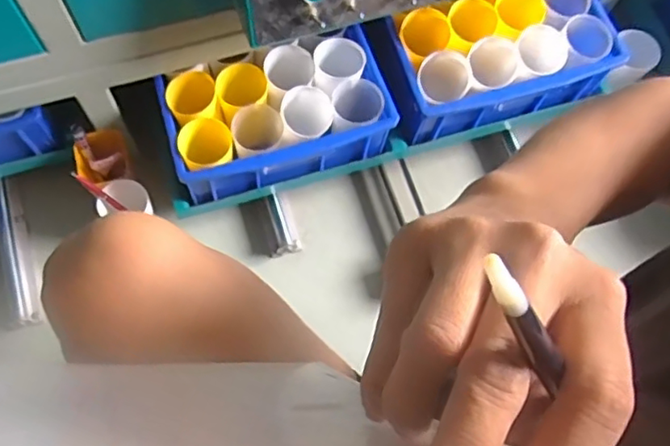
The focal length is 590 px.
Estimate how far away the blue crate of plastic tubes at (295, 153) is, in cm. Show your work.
Edge pixels: (169, 150), (390, 92)
Actual span ≈ 29.0 cm
Span in the image = √((390 − 169)² + (150 − 92)²) = 228 px
Depth = focal length × actual span ÷ span in the image = 590 × 29.0 ÷ 228 = 75.0 cm
